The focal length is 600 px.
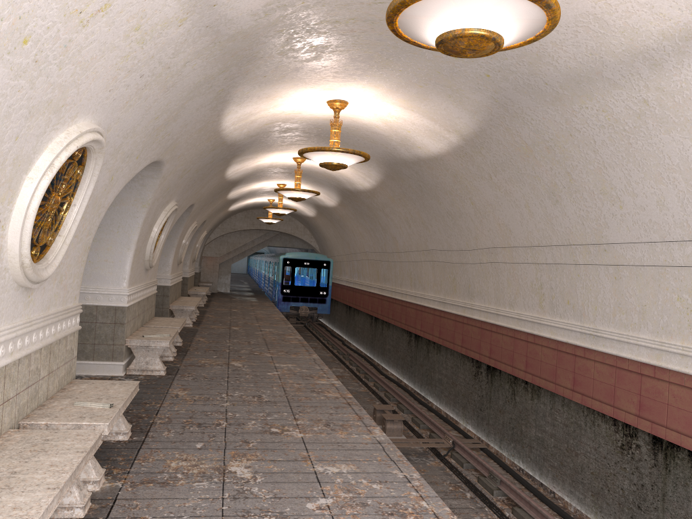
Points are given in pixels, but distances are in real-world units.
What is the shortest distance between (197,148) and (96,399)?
421 cm

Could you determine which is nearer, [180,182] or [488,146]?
[488,146]

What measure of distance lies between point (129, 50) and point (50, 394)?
294cm

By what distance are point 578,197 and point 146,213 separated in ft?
18.3

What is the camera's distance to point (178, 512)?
13.5 ft

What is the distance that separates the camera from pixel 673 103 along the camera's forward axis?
472cm

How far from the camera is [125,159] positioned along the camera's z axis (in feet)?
18.4

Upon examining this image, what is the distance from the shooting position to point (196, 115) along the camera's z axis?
21.7 ft

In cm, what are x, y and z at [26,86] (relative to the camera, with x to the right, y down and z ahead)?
(-161, -87, 301)

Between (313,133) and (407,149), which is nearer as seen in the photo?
(407,149)

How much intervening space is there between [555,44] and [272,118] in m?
4.80

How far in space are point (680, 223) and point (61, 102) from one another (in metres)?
5.06

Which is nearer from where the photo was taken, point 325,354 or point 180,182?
point 180,182

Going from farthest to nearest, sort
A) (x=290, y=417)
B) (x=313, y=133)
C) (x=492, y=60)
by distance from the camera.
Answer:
1. (x=313, y=133)
2. (x=290, y=417)
3. (x=492, y=60)

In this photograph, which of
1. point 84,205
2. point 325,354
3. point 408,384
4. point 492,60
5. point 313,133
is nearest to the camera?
point 84,205

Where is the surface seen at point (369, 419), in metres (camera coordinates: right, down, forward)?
(0.27, 1.85, 6.89)

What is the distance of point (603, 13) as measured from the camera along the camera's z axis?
442 cm

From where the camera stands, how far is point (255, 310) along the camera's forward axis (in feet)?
66.4

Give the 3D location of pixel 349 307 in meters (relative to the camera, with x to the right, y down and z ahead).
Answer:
(0.11, 1.73, 21.76)

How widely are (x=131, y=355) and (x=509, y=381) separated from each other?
576cm

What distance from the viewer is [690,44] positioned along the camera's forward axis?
4170mm

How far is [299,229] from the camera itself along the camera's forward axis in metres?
27.5

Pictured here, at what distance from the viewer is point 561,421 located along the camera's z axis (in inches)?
302
